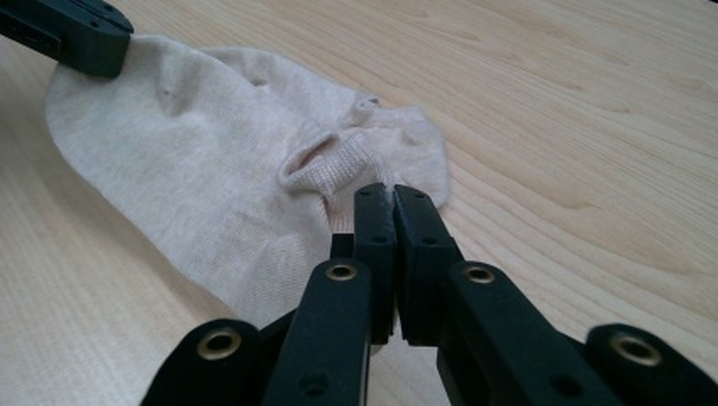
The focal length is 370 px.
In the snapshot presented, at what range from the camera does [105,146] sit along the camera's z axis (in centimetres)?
14.4

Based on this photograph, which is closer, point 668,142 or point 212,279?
point 212,279

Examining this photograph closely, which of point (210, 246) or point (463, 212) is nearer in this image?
point (210, 246)

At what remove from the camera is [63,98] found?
14.0 cm

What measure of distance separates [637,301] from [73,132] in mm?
239

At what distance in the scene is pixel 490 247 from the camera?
0.169 metres

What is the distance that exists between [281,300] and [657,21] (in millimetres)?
400

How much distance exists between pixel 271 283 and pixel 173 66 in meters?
0.102

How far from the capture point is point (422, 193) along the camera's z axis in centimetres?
9.7

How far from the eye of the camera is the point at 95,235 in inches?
6.41

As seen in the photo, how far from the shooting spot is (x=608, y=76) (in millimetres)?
262

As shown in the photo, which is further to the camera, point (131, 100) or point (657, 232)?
point (657, 232)

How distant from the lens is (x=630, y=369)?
0.053 meters

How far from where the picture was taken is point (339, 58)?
258 millimetres

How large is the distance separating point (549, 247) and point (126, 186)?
184 mm

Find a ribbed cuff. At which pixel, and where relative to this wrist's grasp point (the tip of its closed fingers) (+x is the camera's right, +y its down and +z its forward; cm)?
(327,164), offset (-1.8, -1.8, 0.0)

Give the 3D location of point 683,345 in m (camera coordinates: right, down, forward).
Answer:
(0.129, 0.057, 0.145)

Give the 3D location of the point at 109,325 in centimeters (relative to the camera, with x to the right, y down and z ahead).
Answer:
(-9.5, 4.7, 14.0)
